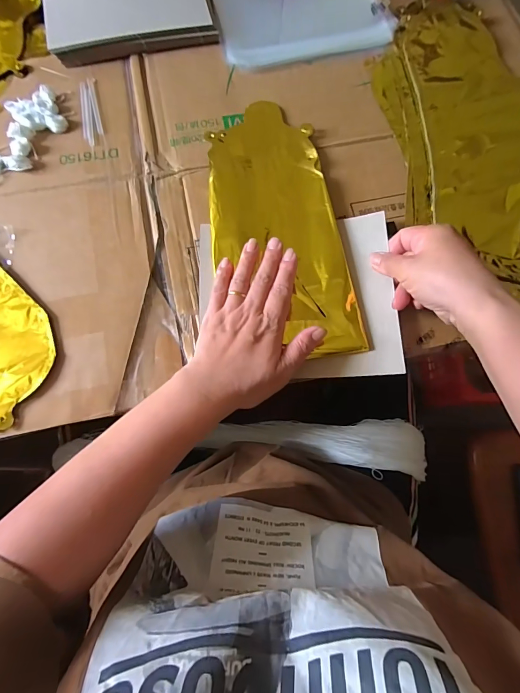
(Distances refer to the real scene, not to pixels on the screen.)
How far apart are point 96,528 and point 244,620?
0.109m

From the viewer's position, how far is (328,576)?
32.4 cm

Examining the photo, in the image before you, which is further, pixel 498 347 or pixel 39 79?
pixel 39 79

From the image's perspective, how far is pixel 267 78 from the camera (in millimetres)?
425

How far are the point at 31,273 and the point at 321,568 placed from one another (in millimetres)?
391

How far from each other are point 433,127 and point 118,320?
41.3 centimetres

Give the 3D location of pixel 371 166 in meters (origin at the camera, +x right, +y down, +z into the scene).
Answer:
(0.126, -0.205, 0.397)

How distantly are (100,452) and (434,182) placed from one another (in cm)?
41.7

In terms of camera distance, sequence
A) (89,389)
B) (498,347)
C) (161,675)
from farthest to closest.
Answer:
(89,389)
(498,347)
(161,675)

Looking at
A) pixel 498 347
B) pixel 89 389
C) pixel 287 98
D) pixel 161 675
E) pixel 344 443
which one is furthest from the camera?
pixel 344 443

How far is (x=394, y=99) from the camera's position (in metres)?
0.418

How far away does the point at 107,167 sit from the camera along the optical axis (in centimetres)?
39.4

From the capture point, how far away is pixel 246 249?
0.348 metres

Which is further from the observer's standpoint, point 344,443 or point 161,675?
point 344,443

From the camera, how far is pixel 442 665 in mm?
200

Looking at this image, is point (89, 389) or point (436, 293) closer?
point (436, 293)

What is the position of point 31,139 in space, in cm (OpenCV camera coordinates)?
(-25.7, -23.4, 39.3)

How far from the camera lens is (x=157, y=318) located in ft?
1.177

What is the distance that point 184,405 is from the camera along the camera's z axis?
28.1 centimetres

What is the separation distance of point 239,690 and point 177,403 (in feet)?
0.537

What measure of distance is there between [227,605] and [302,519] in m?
0.150

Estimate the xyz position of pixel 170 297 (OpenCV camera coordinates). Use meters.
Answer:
(-0.091, -0.051, 0.364)

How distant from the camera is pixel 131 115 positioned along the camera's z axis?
16.21 inches
